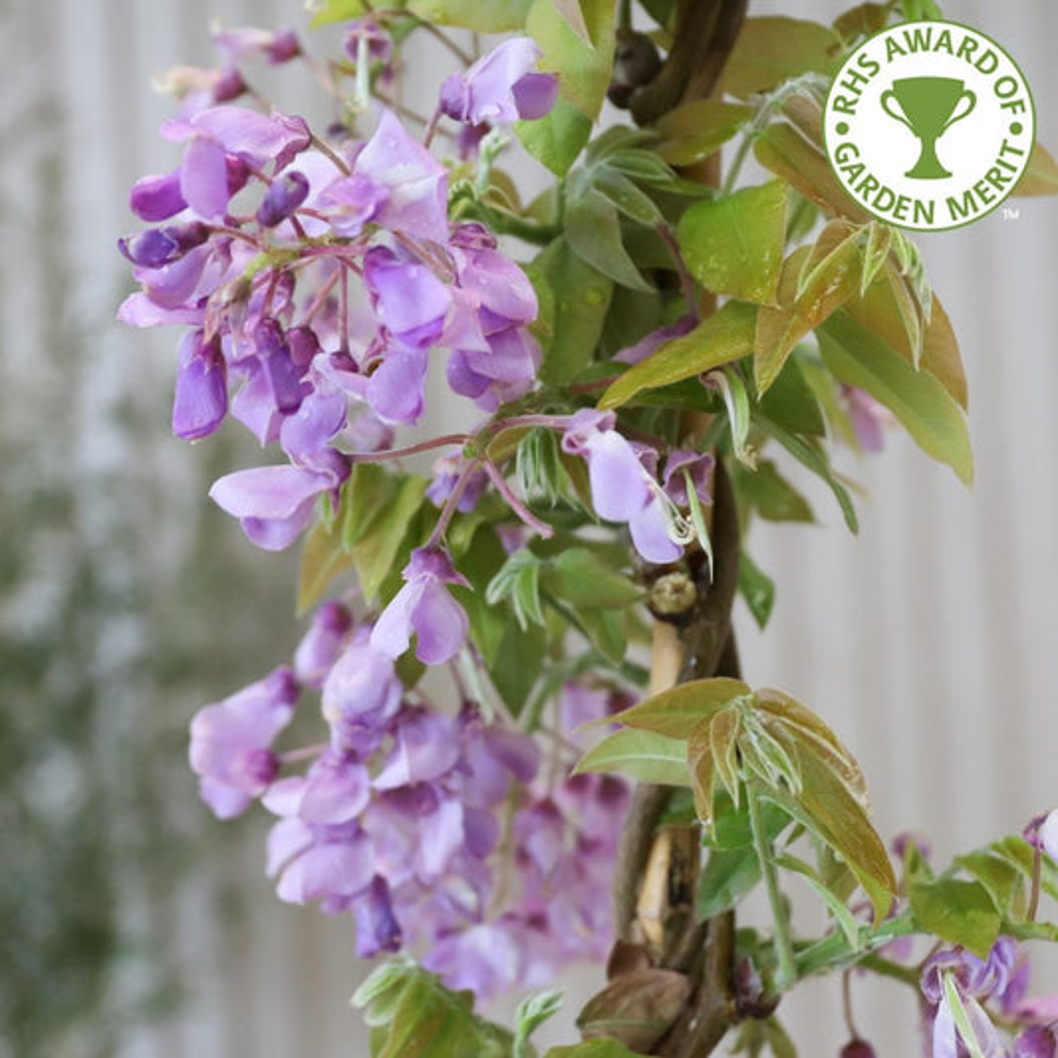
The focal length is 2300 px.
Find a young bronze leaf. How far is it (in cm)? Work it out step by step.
Pixel: (900, 392)
Edge pixels: (826, 322), (971, 459)
Span in the image = √((971 − 826)² + (459 − 322)²) = 199 px
True span ≈ 3.5 cm
Distance from the camera = focal length × true span ÷ span in the image = 2300 × 3.5 ÷ 199 = 40.5 cm
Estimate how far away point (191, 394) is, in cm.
36.4
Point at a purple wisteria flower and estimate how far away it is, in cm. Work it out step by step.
Pixel: (622, 485)
Edge pixels: (578, 411), (671, 560)
Span in the image = √((671 − 578)² + (560 − 411)²) = 176 px
True span ≈ 2.8 cm
Distance from the camera = focal length × true span ÷ span in the image = 2300 × 2.8 ÷ 176 = 36.6 cm
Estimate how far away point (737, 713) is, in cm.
38.6
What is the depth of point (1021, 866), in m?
0.408
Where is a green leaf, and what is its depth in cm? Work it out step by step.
Pixel: (840, 826)
Edge pixels: (794, 747), (892, 898)
Span in the image = √((892 − 794)² + (898 − 747)²) = 180 px
True span ≈ 3.0 cm
Distance from the camera = focal length × true span ÷ span in the image = 2300 × 3.0 ÷ 180 = 38.3 cm
